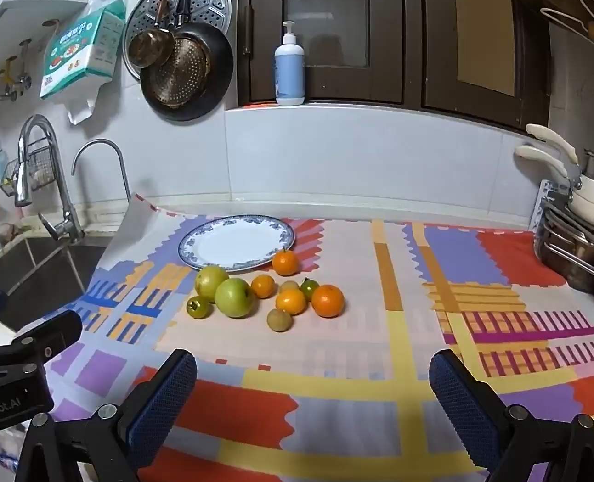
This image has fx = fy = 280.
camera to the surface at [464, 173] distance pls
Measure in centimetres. 51.3 centimetres.
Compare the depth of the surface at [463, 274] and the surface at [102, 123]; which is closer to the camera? The surface at [463, 274].
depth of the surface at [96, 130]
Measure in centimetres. 58.6 centimetres.
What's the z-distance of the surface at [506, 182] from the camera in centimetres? 49.6 centimetres.
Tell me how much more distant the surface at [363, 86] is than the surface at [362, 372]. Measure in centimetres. 26.8 centimetres.
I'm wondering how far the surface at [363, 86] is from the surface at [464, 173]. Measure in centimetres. 28.2 centimetres.
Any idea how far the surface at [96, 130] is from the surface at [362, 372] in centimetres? 82.5 centimetres.
